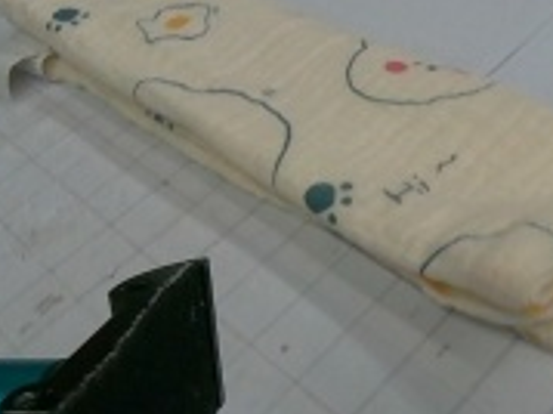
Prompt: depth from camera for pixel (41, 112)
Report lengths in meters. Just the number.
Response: 0.303

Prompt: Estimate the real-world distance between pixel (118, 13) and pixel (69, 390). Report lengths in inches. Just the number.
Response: 9.4

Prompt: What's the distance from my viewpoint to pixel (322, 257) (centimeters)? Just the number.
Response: 20.5

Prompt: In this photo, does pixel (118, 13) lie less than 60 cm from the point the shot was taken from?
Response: yes

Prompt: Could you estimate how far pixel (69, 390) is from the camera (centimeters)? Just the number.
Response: 7.1

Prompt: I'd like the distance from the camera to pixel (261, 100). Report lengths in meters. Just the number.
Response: 0.229

